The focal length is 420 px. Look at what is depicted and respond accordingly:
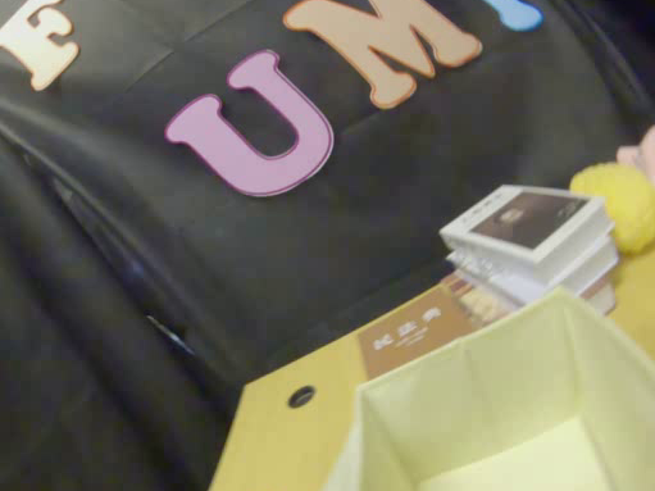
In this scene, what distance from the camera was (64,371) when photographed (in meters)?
0.624

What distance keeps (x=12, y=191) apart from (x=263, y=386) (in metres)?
0.765

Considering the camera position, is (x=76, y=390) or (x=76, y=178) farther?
(x=76, y=178)

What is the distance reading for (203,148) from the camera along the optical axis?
89.0cm

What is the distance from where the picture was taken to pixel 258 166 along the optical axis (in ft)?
2.975

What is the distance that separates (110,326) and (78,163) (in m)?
0.471

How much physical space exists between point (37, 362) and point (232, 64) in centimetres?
80.9

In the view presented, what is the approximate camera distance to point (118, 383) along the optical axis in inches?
30.72

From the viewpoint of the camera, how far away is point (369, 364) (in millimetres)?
638

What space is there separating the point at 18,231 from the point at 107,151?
0.988ft

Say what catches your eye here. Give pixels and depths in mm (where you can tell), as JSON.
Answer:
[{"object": "yellow fuzzy ball-shaped toy", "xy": [619, 204]}, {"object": "brown card", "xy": [414, 337], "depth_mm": 631}, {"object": "cream fabric storage box", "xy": [510, 433]}]

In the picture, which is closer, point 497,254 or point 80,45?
point 497,254

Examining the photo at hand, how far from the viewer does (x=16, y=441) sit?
0.456 m

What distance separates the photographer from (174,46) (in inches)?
31.97

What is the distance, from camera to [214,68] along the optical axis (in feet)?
2.737

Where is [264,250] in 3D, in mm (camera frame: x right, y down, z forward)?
(-144, 14, 965)

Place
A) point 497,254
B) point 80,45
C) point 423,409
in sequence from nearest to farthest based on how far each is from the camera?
1. point 423,409
2. point 497,254
3. point 80,45

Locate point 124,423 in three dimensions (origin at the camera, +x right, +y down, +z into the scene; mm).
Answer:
(-390, 406, 691)
